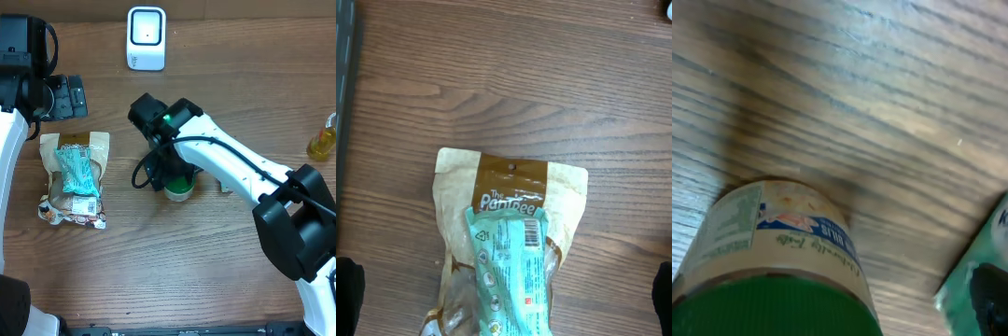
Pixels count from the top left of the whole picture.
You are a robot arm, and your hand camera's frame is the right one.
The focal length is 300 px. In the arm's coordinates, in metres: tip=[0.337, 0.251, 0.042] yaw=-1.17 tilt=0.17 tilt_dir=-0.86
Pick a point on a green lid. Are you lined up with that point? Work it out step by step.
Green lid: pixel (770, 308)
Where the gripper would land: (811, 206)
Offset right in the picture ≈ -0.016 m
Offset up in the picture ≈ 0.013 m, ignoring height (the point only appears below the landing spot because of the viewpoint)
Picture right, in the arm's axes = (cos(yaw), sin(yaw)) = (cos(-1.17), sin(-1.17)) = (0.390, -0.921)
Picture up, in the arm's axes = (-sin(yaw), cos(yaw)) = (0.921, 0.390)
Move = offset right × picture right + offset up × picture up = -0.016 × (0.390, -0.921) + 0.013 × (0.921, 0.390) = (0.006, 0.020) m
Target = tip + move = (0.337, 0.251) + (0.006, 0.020) = (0.343, 0.271) m
Distance to move = √(0.006² + 0.020²) = 0.021 m
Lined up (within 0.02 m)? 0.021 ≥ 0.02, so no
